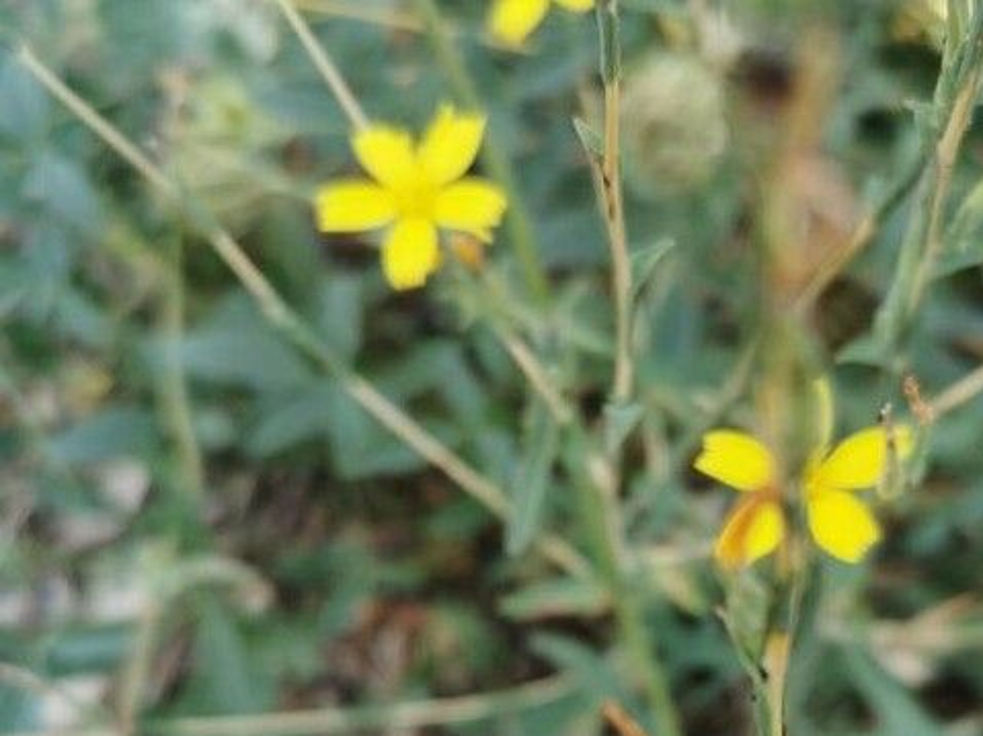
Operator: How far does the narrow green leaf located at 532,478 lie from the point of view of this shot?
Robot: It's 25.9 cm away.
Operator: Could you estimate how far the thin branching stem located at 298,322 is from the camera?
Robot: 26.6 cm or so.
